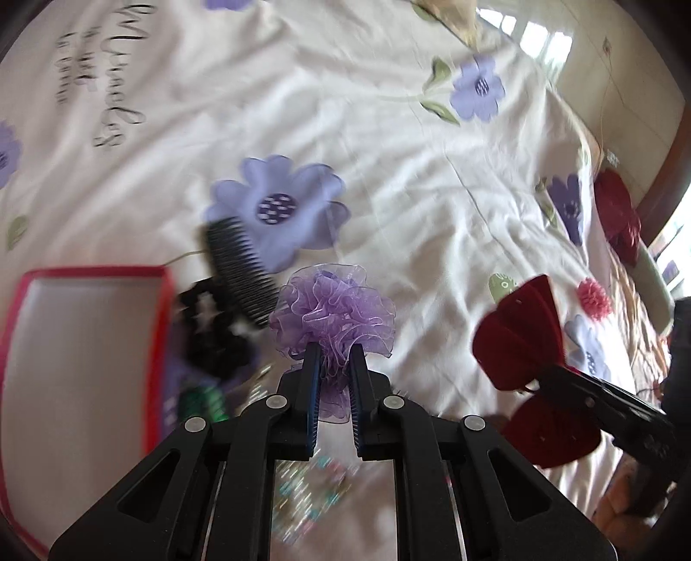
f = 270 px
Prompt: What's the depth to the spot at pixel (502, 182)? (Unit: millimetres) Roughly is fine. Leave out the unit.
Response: 442

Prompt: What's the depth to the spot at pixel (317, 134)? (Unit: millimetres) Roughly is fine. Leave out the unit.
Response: 327

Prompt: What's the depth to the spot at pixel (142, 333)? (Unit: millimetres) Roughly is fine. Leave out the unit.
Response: 179

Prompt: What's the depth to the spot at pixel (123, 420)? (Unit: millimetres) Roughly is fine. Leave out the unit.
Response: 134

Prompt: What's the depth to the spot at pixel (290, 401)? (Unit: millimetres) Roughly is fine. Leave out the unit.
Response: 80

